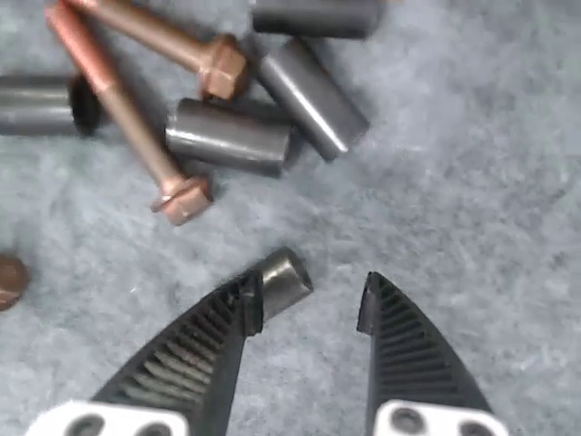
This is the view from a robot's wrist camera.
Tell me which of the point at x=105, y=359 and the point at x=201, y=122 is more distant from the lens.
The point at x=105, y=359.
The point at x=280, y=84 is how far from the camera (millimetres)? No need to be exact.
117 millimeters.
From the camera's point of view, how much farther is the point at x=192, y=282 than the point at x=421, y=326 (millimetres)? No need to be exact.
40 millimeters.
depth of the point at x=506, y=73
I need it in millimetres. No need to be exact.
129 millimeters.
